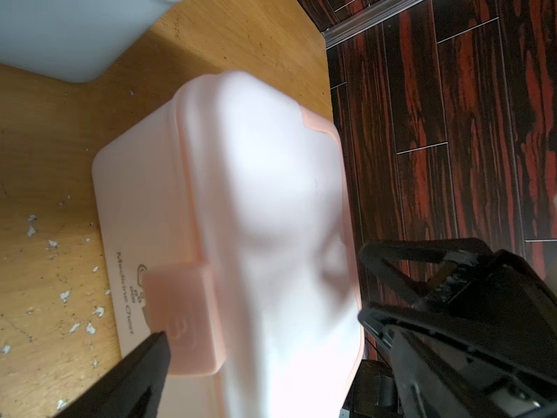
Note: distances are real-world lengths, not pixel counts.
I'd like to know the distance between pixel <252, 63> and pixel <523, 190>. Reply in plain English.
That's roughly 59.9 centimeters.
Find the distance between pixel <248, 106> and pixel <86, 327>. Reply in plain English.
About 19.1 centimeters apart.
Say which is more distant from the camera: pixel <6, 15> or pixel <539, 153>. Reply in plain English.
Pixel <539, 153> is more distant.
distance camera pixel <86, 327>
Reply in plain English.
Depth: 17.1 centimeters.
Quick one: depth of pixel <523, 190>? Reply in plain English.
Roughly 50.0 centimeters from the viewpoint.
